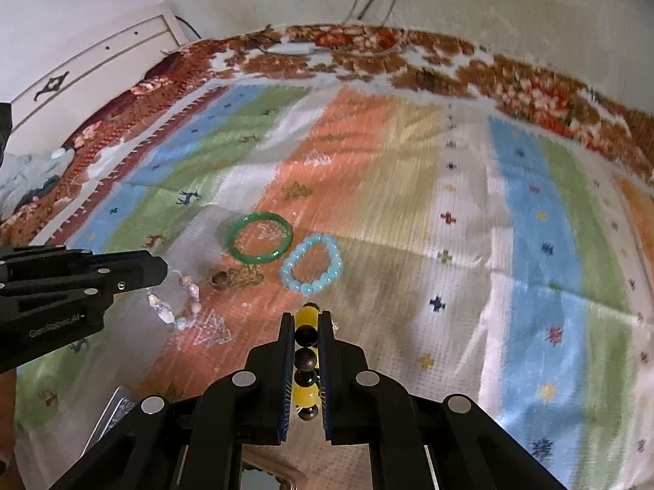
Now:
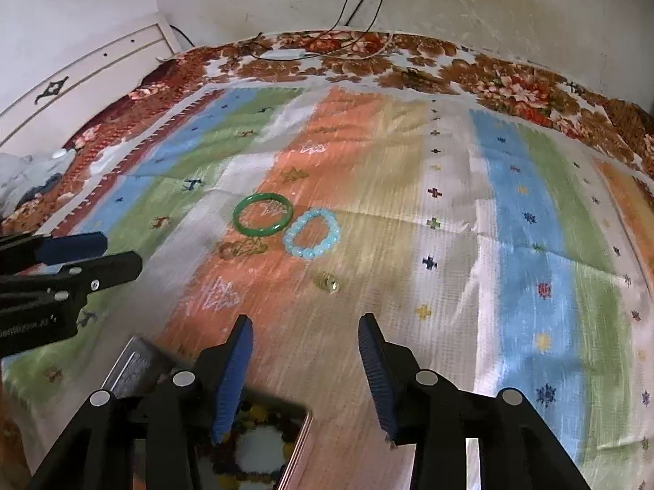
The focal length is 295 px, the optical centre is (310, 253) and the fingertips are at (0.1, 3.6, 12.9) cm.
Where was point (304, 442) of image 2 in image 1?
out of view
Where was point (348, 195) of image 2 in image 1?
[353, 218]
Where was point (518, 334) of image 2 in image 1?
[522, 385]
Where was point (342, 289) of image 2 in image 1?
[340, 331]
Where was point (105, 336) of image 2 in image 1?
[97, 369]
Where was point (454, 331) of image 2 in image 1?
[456, 383]
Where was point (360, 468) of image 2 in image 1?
out of view
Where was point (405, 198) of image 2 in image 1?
[416, 224]
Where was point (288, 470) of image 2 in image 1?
out of view
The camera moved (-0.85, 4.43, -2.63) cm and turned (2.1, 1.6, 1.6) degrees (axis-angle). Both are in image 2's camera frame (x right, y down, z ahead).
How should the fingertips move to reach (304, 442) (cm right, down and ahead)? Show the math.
Same point in image 1: out of view, so can't triangulate
Depth ≈ 13.7 cm
Right of the camera ≈ -0.3 cm
Down from the camera ≈ 10.3 cm
From the fingertips = (right, down, depth) − fingertips = (-0.3, 10.3, 13.7) − (0.1, 3.6, 12.9) = (-0.4, 6.7, 0.8) cm
Between the fingers? no
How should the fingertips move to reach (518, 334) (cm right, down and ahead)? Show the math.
Same point in image 1: (522, 385)
Lens distortion: too large to triangulate
Depth ≈ 22.2 cm
Right of the camera ≈ 19.9 cm
Down from the camera ≈ 7.8 cm
From the fingertips = (right, down, depth) − fingertips = (19.9, 7.8, 22.2) − (0.1, 3.6, 12.9) = (19.8, 4.2, 9.3) cm
Between the fingers? no
